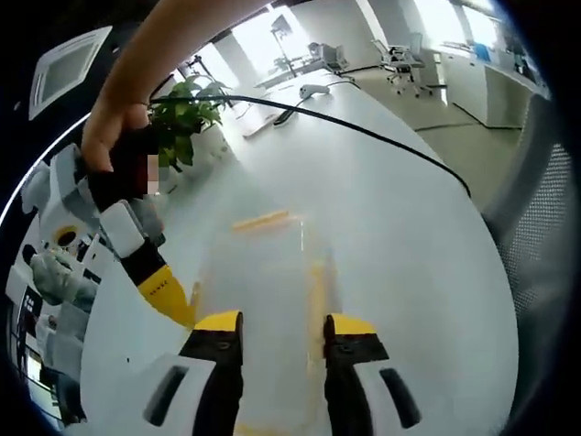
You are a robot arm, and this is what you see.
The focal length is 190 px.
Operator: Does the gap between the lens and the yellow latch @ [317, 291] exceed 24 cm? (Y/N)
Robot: N.
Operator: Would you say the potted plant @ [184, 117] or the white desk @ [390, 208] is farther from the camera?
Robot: The potted plant.
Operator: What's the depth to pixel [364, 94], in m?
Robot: 0.490 m.
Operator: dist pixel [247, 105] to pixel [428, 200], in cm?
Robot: 129.3 cm.
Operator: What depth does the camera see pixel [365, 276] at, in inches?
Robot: 6.9 in.
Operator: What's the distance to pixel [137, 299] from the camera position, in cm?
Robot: 31.4 cm.
